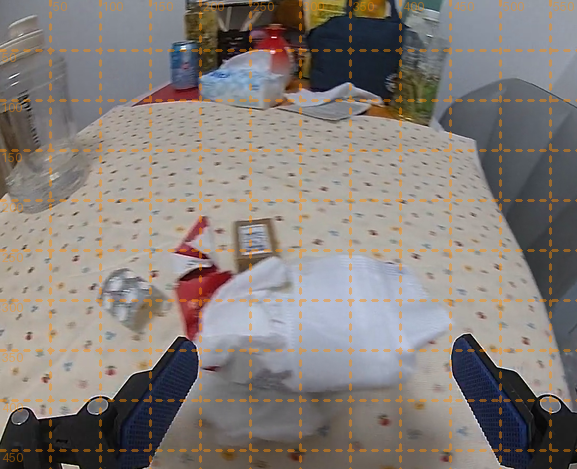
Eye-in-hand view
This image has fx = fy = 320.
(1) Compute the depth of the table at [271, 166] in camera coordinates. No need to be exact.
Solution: 15 in.
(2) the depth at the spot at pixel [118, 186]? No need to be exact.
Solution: 13 in.
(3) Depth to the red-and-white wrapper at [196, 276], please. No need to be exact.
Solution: 8 in.
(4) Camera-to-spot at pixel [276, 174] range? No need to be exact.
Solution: 14 in.
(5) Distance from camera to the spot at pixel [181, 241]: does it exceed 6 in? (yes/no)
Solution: Yes.
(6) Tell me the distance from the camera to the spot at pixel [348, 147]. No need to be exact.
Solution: 17 in.
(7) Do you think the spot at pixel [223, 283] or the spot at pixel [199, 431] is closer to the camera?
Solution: The spot at pixel [199, 431].
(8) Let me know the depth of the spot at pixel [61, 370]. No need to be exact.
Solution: 7 in.
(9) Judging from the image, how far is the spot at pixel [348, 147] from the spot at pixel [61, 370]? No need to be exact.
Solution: 17 in.
